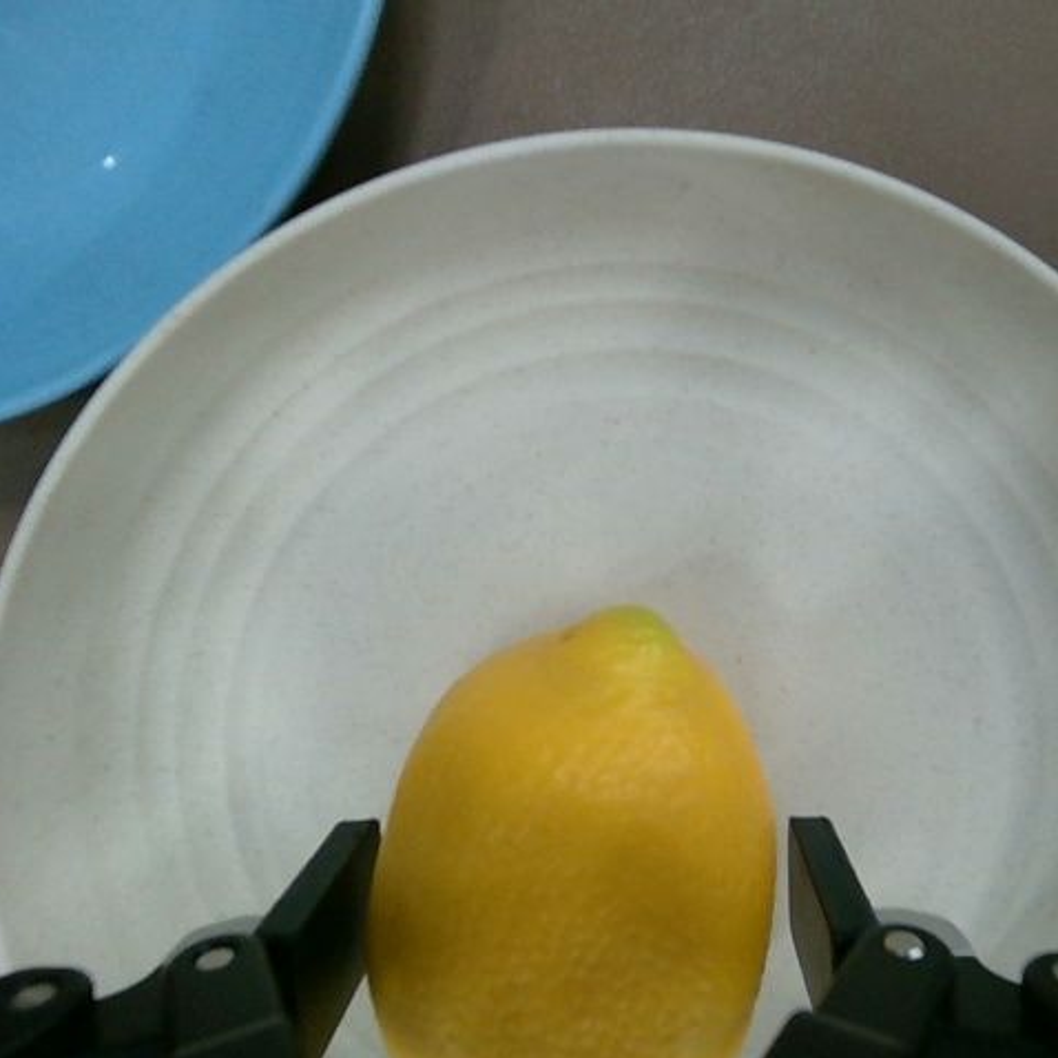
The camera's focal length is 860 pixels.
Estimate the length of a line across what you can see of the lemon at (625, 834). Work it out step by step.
True size ≈ 6.3 cm
Endpoints: (386, 834), (775, 834)
Size in the image = 775 − 386 = 389 px
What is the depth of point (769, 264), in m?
0.150
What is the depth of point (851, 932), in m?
0.116
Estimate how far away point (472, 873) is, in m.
0.125
